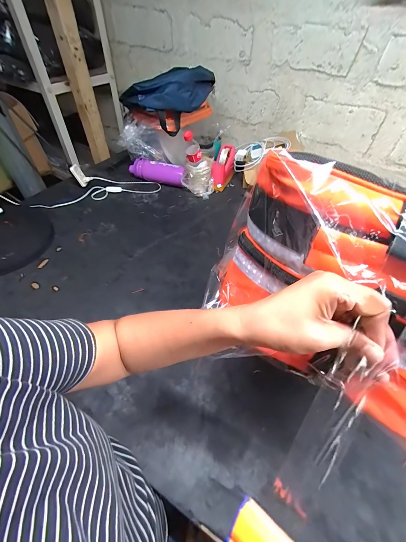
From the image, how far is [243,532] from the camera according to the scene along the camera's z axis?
227mm

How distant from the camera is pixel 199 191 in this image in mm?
942

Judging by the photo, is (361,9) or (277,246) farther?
(361,9)

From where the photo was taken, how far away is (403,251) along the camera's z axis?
0.167m

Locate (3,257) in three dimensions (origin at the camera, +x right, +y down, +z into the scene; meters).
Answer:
(-0.558, -0.037, 0.667)

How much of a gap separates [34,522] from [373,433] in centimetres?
53.6

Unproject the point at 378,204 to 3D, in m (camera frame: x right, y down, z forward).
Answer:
(0.133, -0.050, 0.181)

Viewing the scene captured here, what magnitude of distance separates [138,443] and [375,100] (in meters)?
1.286

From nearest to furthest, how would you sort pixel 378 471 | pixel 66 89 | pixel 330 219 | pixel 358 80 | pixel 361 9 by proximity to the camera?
pixel 330 219
pixel 378 471
pixel 361 9
pixel 358 80
pixel 66 89

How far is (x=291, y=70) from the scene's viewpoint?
949mm

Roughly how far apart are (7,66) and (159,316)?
4.709ft

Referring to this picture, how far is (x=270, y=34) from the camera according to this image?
35.59 inches

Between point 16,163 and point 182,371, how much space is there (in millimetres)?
1188

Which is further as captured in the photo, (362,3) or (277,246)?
(362,3)

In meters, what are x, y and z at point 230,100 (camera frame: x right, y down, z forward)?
(0.131, -0.808, 1.132)

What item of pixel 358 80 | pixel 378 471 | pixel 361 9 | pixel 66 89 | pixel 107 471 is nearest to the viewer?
pixel 107 471

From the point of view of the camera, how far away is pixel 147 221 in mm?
835

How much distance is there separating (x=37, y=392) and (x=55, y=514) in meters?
0.087

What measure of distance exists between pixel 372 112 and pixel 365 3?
31.5cm

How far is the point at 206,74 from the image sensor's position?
827mm

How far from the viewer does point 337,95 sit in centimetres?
91.7

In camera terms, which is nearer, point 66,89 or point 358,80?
point 358,80

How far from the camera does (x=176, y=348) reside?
10.36 inches
